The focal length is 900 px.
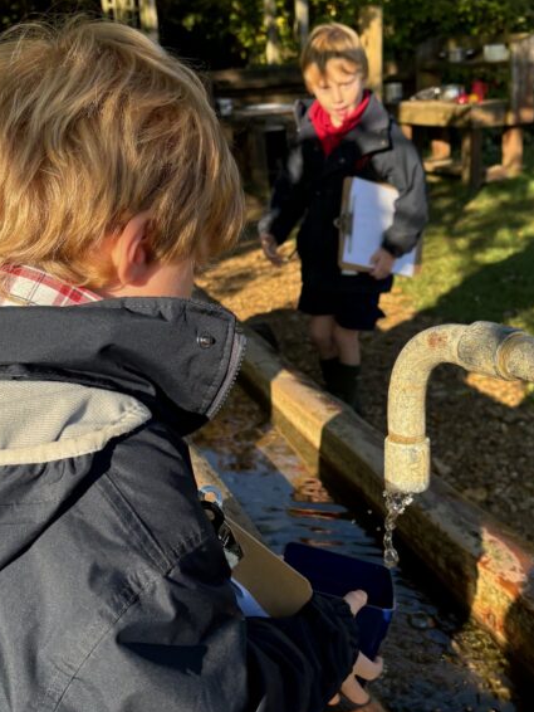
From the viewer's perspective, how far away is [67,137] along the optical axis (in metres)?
1.20

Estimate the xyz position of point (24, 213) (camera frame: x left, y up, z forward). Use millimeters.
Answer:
(313, 183, 1197)

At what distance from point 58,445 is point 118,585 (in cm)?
17

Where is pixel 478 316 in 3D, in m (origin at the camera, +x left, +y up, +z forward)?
(-1.39, 0.26, 5.93)

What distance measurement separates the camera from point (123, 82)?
4.05 ft

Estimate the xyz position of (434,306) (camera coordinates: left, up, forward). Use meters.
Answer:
(-1.17, 0.34, 6.32)

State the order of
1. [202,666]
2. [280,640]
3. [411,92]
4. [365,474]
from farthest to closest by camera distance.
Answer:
[411,92], [365,474], [280,640], [202,666]

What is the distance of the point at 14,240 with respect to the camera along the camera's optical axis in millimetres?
1207

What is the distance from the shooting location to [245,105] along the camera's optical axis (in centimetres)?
1140

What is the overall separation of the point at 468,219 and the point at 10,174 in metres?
7.69

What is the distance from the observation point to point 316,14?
491 inches

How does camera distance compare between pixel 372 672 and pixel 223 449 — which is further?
pixel 223 449

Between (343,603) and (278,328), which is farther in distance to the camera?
(278,328)

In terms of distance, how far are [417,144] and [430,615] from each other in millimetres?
10019

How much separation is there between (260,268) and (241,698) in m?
6.64

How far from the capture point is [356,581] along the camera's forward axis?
196 cm

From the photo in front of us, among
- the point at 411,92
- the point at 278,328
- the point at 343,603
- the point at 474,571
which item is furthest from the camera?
the point at 411,92

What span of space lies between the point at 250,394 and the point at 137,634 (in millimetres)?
3289

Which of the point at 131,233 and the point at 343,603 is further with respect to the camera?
the point at 343,603

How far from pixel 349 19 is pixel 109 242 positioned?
38.6 feet

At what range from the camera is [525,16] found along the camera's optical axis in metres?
12.0

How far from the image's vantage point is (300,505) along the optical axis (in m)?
3.37

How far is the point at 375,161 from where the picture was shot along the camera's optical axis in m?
4.33
